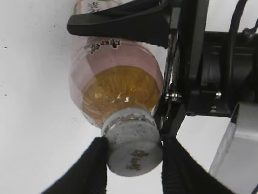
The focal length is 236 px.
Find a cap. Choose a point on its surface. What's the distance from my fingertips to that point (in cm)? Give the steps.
Where the fingertips would meet: at (135, 156), depth ≈ 12.1 cm
Cap: at (133, 143), depth ≈ 11.1 cm
Ahead = object depth − fingertip depth = 11.1 − 12.1 = -1.0 cm
Right of the fingertips ≈ -0.1 cm
Down from the fingertips ≈ -0.8 cm
Total distance = √(ahead² + right² + down²) = √((-1.0)² + (-0.1)² + (-0.8)²) = 1.3 cm
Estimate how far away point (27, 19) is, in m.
0.275
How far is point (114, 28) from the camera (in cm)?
16.4
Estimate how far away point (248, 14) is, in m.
0.320
